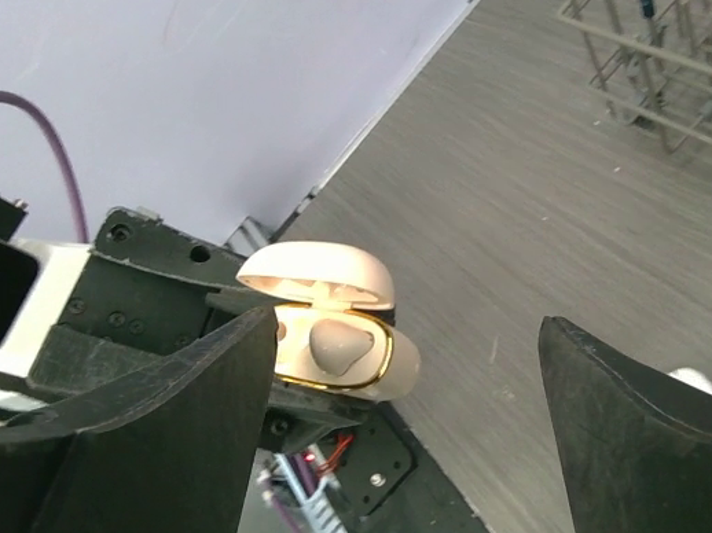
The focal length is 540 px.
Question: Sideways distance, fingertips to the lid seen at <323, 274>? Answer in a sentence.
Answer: The left/right gap between the gripper fingers and the lid seen at <323, 274> measures 2.2 cm to the left.

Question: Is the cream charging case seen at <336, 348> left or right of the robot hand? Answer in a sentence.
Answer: Measured against the claw, the cream charging case seen at <336, 348> lies left.

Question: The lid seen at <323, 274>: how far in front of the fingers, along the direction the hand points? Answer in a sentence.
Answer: The axial distance from the jaws to the lid seen at <323, 274> is 0.9 cm.

